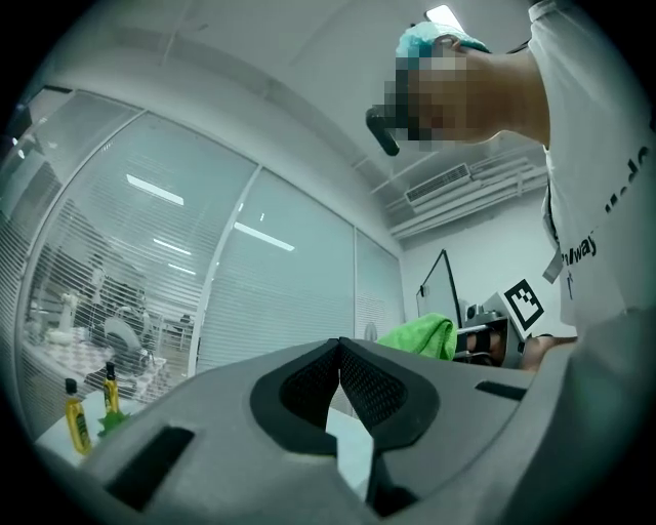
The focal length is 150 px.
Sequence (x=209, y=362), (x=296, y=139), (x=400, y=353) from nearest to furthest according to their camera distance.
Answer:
(x=400, y=353), (x=209, y=362), (x=296, y=139)

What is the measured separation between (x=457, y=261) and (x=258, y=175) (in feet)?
8.19

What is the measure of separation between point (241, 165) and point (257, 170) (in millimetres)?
127

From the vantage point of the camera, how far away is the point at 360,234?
1699mm

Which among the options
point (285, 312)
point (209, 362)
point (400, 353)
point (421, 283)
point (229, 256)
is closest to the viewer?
point (400, 353)

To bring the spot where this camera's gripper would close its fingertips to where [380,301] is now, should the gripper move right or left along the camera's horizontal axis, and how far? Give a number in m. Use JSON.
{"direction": "right", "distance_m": 0.523}

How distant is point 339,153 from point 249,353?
2.35 metres

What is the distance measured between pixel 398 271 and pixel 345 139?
1941 millimetres

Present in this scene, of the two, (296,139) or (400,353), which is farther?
(296,139)

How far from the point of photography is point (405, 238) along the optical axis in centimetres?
249.5

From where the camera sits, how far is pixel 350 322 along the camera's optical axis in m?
1.23

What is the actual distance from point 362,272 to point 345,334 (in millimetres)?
638

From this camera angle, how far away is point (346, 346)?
0.307 ft

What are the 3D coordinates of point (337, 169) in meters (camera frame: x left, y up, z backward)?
(-0.065, 1.142, -1.747)

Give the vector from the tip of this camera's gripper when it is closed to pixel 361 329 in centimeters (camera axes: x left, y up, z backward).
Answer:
(-25.0, -55.3, -119.7)

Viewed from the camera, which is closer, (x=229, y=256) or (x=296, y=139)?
(x=229, y=256)

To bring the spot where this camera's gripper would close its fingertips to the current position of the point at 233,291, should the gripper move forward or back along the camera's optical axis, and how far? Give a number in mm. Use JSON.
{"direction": "forward", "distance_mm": 616}

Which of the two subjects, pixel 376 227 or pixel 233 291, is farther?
pixel 376 227

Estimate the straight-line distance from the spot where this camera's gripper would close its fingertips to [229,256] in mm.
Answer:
867

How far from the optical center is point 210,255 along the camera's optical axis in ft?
2.25

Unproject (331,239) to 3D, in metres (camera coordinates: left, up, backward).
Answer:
(0.007, 0.199, -1.353)

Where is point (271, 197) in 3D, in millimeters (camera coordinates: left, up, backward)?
(446, 471, -1037)

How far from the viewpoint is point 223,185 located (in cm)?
81.3

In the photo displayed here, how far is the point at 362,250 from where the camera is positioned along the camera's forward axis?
1.64m

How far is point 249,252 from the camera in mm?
843

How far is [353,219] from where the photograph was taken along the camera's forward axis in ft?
5.45

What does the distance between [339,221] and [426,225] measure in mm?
1370
